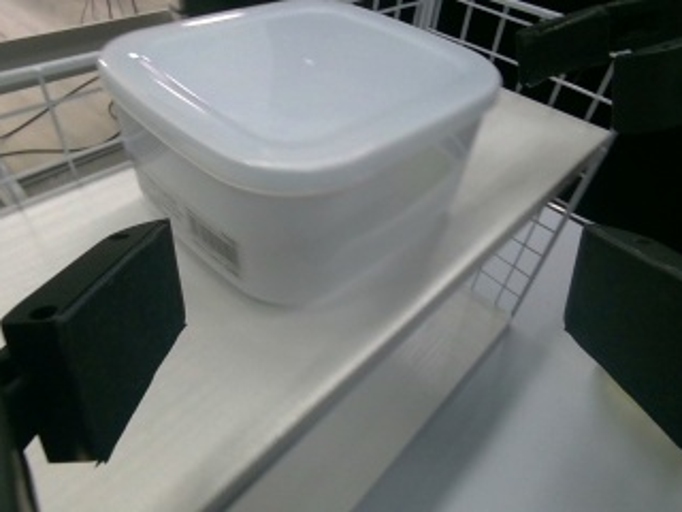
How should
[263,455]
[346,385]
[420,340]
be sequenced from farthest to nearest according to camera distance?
[420,340], [346,385], [263,455]

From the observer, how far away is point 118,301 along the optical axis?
0.235 ft

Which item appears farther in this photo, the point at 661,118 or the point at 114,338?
the point at 661,118

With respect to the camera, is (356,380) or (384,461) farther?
(384,461)

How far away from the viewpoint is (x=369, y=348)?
157mm

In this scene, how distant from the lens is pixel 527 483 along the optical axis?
1.079 feet

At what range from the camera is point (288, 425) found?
13.6cm

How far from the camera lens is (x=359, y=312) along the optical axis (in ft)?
0.547

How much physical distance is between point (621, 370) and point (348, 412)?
0.275 metres

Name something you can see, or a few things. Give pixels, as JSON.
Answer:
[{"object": "container", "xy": [307, 139]}]

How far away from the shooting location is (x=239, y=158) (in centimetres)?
12.5

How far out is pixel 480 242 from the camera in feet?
0.655

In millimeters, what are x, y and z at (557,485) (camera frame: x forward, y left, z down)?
(329, -155, 165)

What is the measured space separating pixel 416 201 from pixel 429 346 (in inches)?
9.10

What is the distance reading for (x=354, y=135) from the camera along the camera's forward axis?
138 mm

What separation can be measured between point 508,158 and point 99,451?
24.1 centimetres

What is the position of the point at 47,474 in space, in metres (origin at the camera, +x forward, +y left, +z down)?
(0.122, 0.078, 0.058)

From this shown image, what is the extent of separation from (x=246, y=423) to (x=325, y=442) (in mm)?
204
